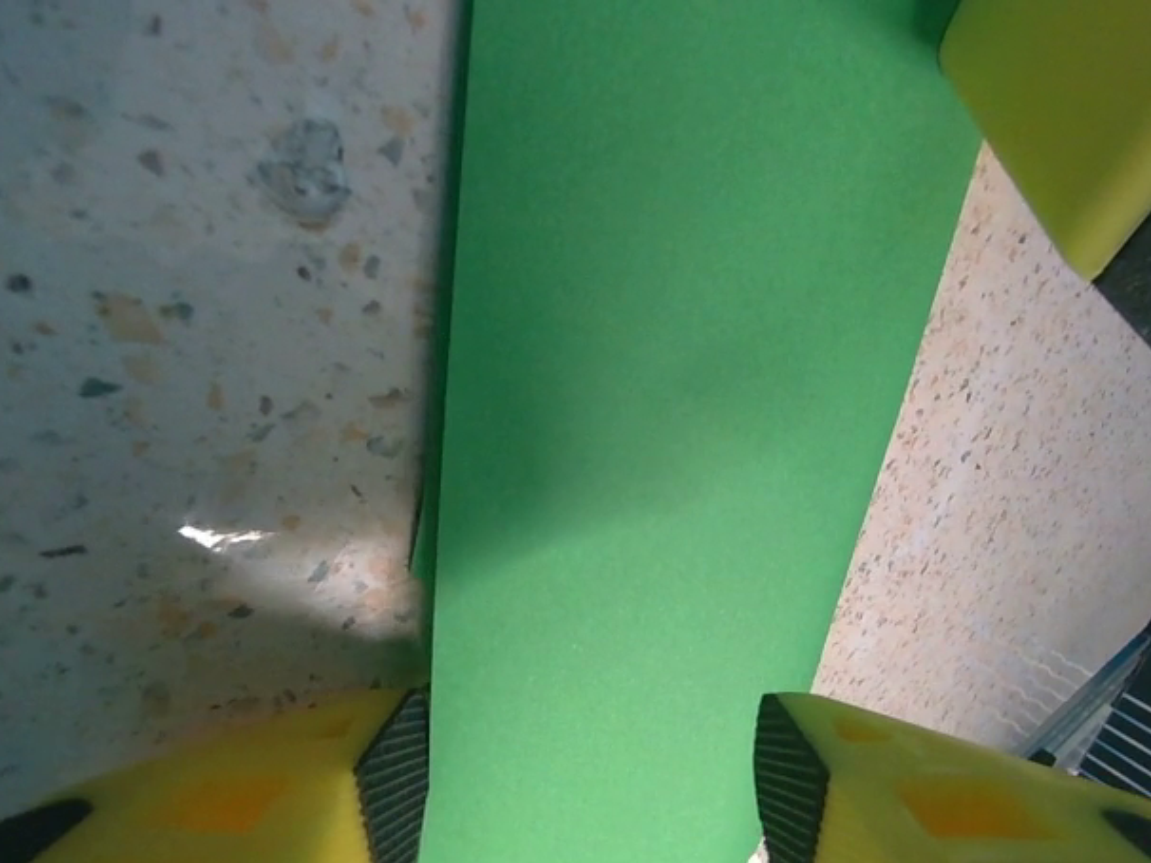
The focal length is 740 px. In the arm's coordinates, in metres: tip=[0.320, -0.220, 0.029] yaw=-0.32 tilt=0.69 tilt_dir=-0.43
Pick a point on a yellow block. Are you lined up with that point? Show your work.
Yellow block: at (1072, 86)
Going straight down, the gripper lands at: (516, 651)
Gap right in the image ≈ 0.059 m
Gap up in the image ≈ 0.070 m
Image right, in the arm's axes = (cos(yaw), sin(yaw)) = (cos(-0.32), sin(-0.32)) = (0.949, -0.315)
Image up, in the arm's axes = (-sin(yaw), cos(yaw)) = (0.315, 0.949)
Move = gap right × image right + gap up × image up = 0.059 × (0.949, -0.315) + 0.070 × (0.315, 0.949) = (0.078, 0.048) m
Goal = tip + move = (0.320, -0.220) + (0.078, 0.048) = (0.398, -0.172) m
Distance to move = √(0.078² + 0.048²) = 0.092 m
Lined up (within 0.02 m)? 0.092 ≥ 0.02, so no
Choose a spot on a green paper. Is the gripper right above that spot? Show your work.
Green paper: at (709, 200)
Going straight down, the gripper lands at: (516, 651)
Gap right in the image ≈ 0.031 m
Gap up in the image ≈ 0.058 m
Image right, in the arm's axes = (cos(yaw), sin(yaw)) = (cos(-0.32), sin(-0.32)) = (0.949, -0.315)
Image up, in the arm's axes = (-sin(yaw), cos(yaw)) = (0.315, 0.949)
Move = gap right × image right + gap up × image up = 0.031 × (0.949, -0.315) + 0.058 × (0.315, 0.949) = (0.048, 0.045) m
Goal = tip + move = (0.320, -0.220) + (0.048, 0.045) = (0.368, -0.175) m
Distance to move = √(0.048² + 0.045²) = 0.066 m
Lined up (within 0.02 m)? 0.066 ≥ 0.02, so no
